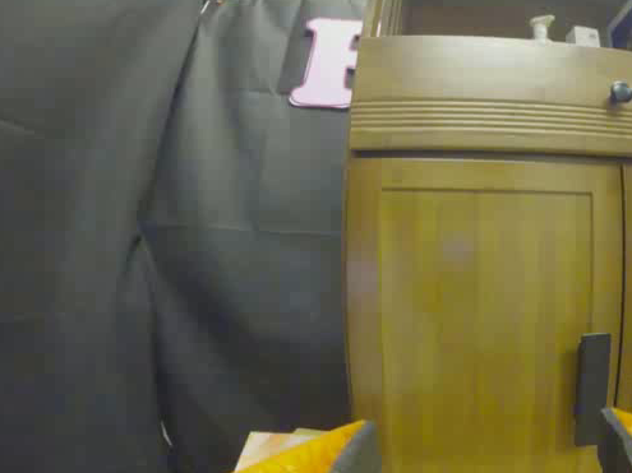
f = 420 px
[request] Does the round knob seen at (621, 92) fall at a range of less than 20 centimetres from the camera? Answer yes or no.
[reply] No.
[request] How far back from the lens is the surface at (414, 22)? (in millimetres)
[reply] Approximately 785 millimetres.
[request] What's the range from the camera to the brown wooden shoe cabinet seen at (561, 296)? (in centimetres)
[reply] Around 33 centimetres.
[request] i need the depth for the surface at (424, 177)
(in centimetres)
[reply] It's about 38 centimetres away.
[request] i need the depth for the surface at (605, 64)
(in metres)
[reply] Maybe 0.32 metres.
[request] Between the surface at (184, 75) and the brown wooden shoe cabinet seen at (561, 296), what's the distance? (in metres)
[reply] Roughly 1.13 metres.
